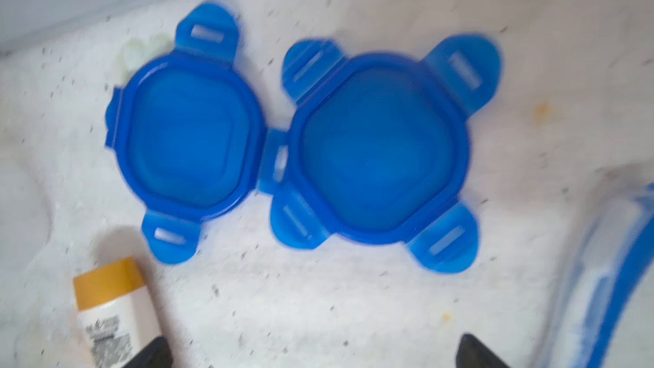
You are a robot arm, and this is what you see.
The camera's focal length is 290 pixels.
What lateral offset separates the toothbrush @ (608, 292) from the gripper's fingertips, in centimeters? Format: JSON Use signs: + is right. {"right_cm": 12.6}
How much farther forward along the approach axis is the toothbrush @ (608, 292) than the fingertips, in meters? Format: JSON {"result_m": 0.030}
